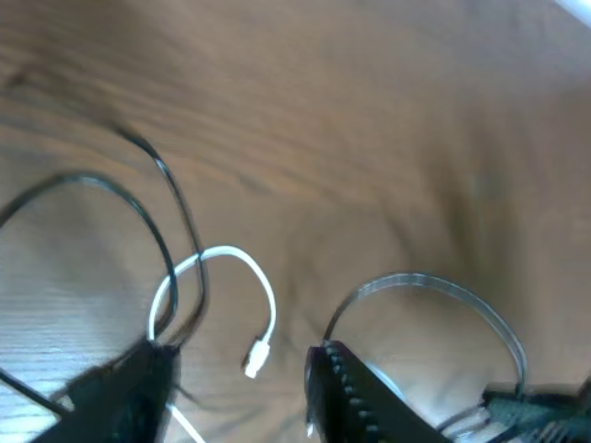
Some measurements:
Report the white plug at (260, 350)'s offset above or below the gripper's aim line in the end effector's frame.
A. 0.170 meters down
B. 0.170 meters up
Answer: A. 0.170 meters down
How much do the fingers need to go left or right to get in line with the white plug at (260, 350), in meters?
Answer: 0.014 meters to the right
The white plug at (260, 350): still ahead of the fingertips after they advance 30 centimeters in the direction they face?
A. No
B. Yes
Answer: A. No
